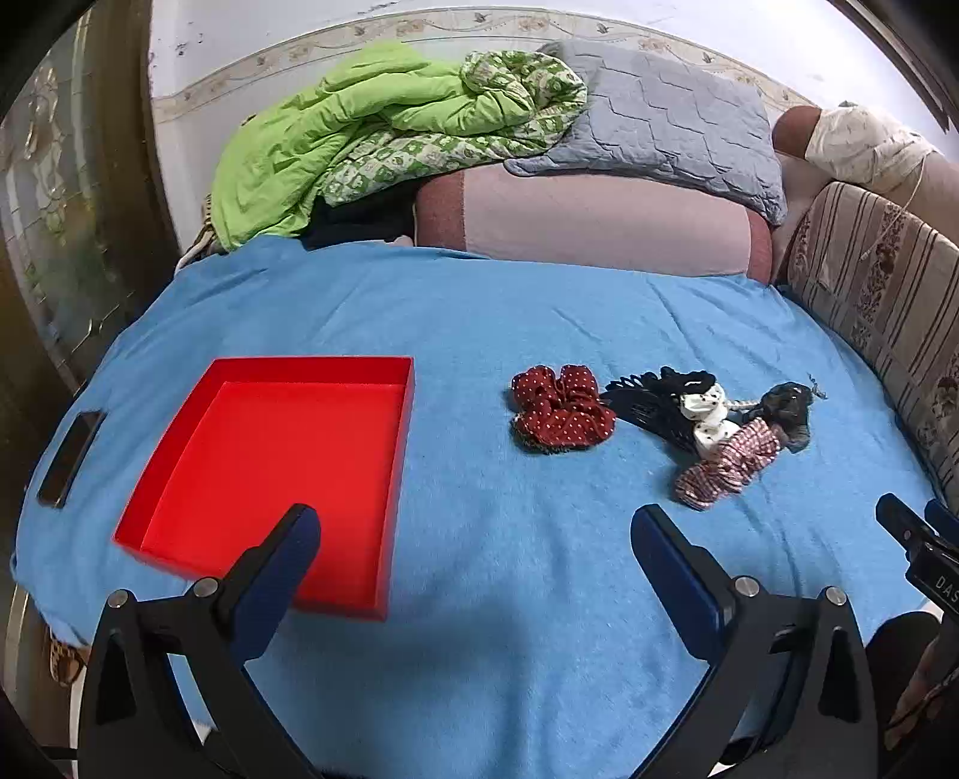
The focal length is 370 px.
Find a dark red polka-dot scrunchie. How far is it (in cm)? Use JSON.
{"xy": [564, 414], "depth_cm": 29.5}
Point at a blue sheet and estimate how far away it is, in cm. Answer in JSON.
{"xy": [527, 650], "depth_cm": 18.8}
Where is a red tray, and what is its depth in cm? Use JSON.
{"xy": [268, 434], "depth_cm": 30.6}
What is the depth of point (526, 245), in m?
0.645
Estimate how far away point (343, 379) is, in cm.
36.0
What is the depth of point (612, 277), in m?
0.586
